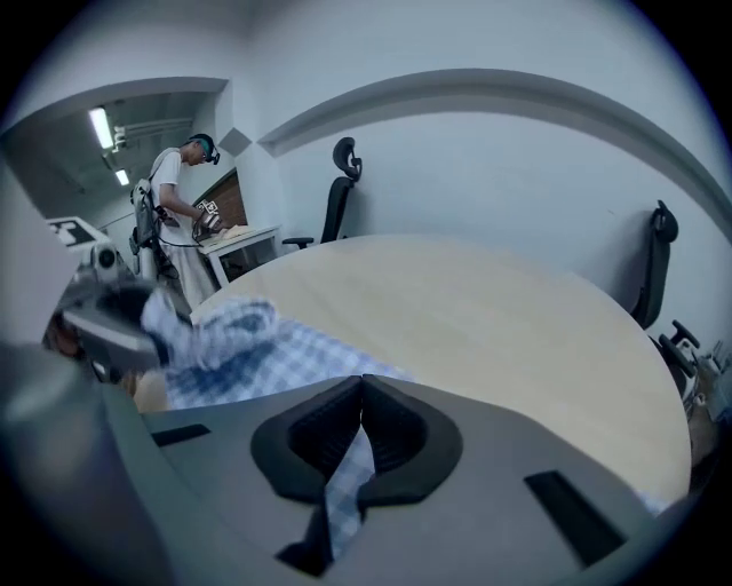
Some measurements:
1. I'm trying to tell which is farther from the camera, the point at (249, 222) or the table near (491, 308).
the point at (249, 222)
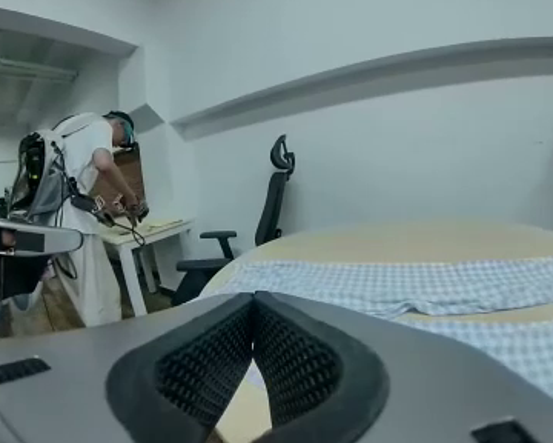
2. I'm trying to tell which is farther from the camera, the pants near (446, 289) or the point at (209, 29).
the point at (209, 29)
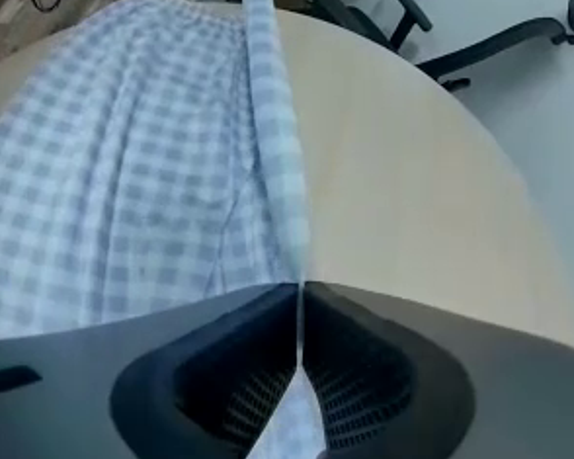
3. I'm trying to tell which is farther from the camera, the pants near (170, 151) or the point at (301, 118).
the point at (301, 118)
